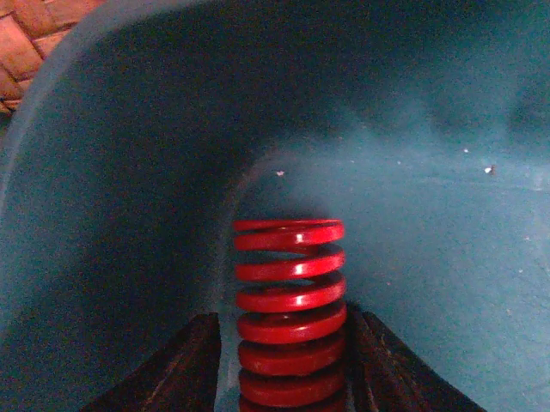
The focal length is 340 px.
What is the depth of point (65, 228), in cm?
7.5
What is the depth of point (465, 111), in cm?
6.7
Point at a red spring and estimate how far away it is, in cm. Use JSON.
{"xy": [290, 349], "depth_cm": 8.0}
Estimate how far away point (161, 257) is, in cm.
9.9
